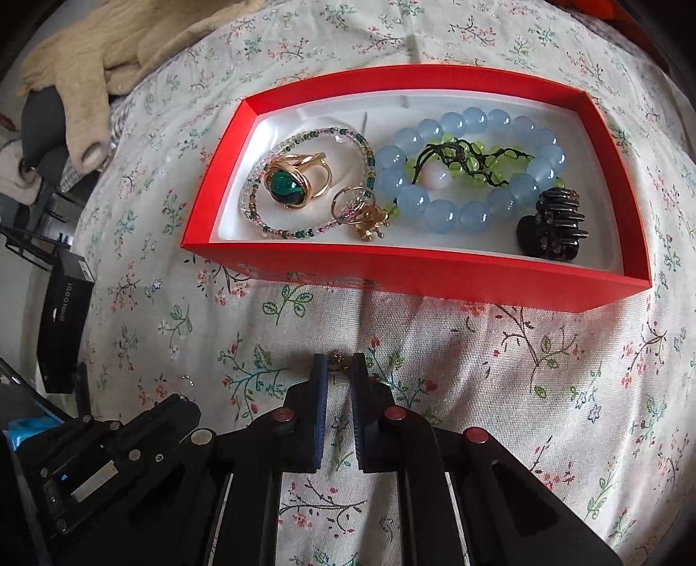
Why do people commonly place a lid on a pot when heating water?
A lid retains heat, so the water boils more quickly.
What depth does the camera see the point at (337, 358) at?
0.127 m
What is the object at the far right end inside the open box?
A black hair clip
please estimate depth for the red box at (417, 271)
0.084 m
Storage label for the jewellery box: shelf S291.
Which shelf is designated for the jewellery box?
The jewellery box is designated for shelf S291.
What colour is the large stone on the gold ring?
The large stone on the gold ring is dark green.
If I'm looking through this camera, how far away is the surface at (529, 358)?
0.095 m
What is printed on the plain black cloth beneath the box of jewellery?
The cloth is not plain black; it is a whitish fabric printed with small flowers and leaves.
